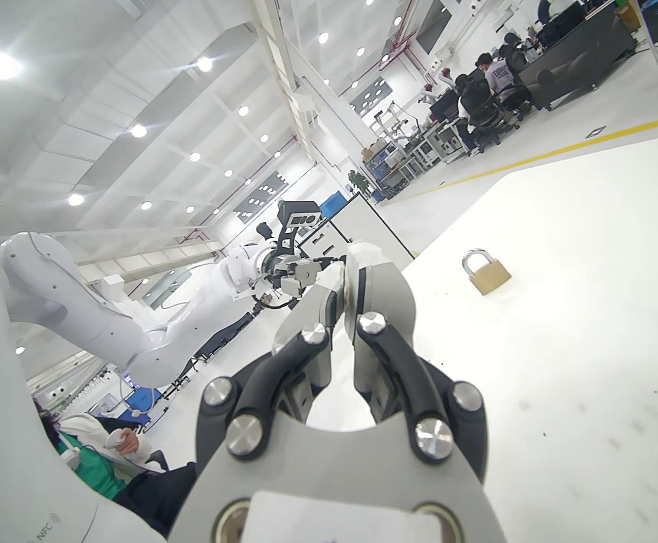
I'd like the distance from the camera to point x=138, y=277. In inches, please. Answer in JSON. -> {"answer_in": 228.7}
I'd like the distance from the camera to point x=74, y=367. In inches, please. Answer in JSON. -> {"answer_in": 200.2}
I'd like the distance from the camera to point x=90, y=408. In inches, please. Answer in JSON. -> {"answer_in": 207.3}
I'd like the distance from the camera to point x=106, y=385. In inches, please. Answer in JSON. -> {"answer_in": 211.7}
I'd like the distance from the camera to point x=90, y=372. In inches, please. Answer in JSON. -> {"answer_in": 212.4}
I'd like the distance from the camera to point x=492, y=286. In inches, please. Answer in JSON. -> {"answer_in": 13.4}
